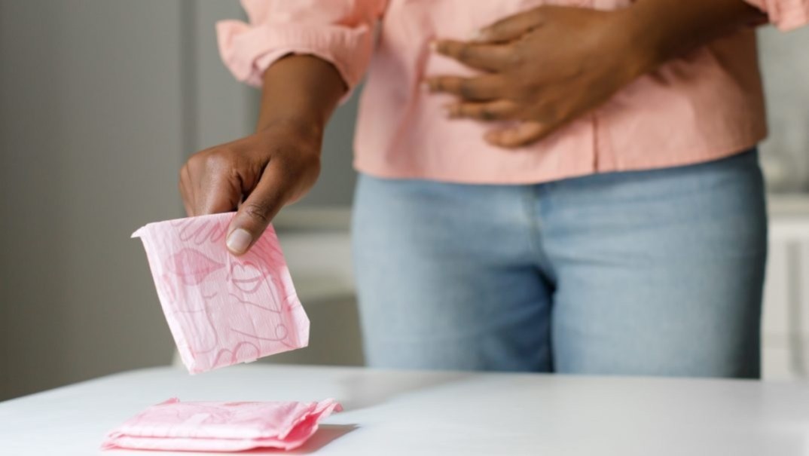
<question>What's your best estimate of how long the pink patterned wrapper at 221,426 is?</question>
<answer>13.8 cm.</answer>
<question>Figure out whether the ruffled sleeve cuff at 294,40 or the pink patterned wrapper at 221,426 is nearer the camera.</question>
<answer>The pink patterned wrapper.</answer>
